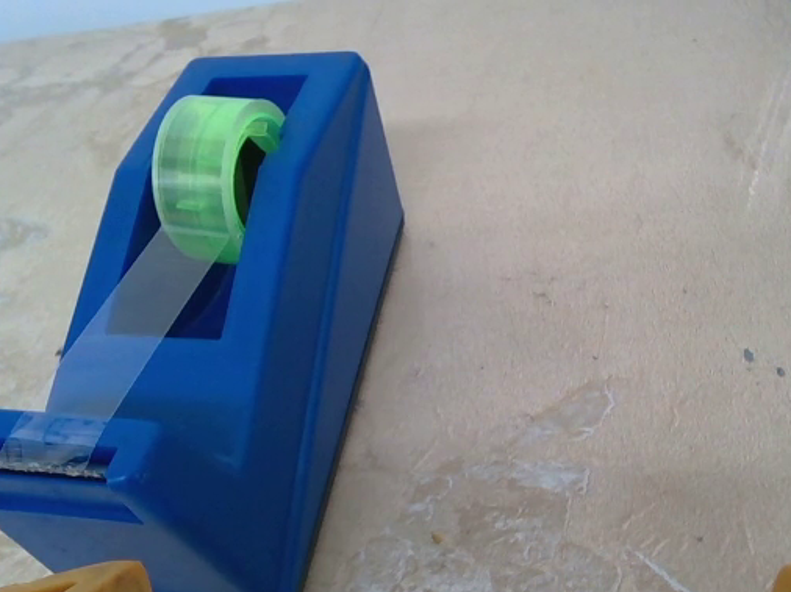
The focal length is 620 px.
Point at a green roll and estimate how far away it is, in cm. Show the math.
Position in the image: (213, 139)
Edges: (179, 249), (232, 97)
Span in pixels = sqrt((232 - 179)**2 + (249 - 97)**2) = 161 px
Physical span ~ 4.0 cm
Depth = focal length * physical span / span in pixels = 620 * 4.0 / 161 = 15.4 cm
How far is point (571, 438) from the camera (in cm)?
17.5
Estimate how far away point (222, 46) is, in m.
0.343
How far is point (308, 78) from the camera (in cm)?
17.4
